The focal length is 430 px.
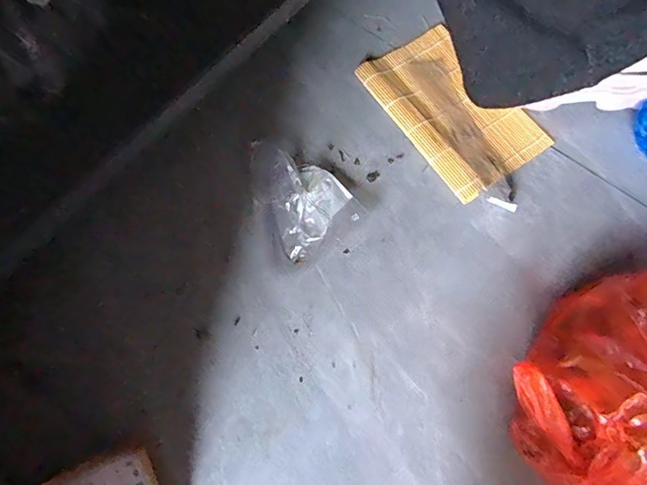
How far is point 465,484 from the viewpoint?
0.43 meters

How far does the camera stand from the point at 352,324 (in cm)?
48.0

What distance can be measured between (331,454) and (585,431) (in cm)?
23.9

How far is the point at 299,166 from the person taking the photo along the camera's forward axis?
1.713 feet

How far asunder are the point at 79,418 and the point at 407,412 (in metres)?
0.33

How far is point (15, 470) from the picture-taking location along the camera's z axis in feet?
1.25

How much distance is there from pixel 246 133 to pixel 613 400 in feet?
1.49

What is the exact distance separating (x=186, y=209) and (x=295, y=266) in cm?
14.5

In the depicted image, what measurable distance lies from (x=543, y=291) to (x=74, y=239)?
514 mm

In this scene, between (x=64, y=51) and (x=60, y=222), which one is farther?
(x=60, y=222)

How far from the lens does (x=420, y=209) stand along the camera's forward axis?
0.53 m

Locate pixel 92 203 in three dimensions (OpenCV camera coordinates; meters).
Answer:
(-0.245, -0.041, 0.454)

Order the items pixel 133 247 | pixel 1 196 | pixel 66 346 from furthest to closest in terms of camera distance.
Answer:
pixel 133 247 > pixel 66 346 > pixel 1 196

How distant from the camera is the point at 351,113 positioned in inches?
21.99

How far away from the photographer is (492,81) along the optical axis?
458 mm

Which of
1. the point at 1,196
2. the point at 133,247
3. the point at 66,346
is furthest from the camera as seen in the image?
the point at 133,247

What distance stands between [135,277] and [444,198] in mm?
379

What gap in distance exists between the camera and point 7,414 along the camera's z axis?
39.3 cm

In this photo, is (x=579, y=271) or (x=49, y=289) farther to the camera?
(x=579, y=271)

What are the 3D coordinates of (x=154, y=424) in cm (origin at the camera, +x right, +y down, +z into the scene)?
(-17.5, 18.9, 44.1)

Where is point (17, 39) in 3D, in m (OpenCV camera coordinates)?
(-0.260, -0.172, 0.365)

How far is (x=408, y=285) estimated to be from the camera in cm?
49.5
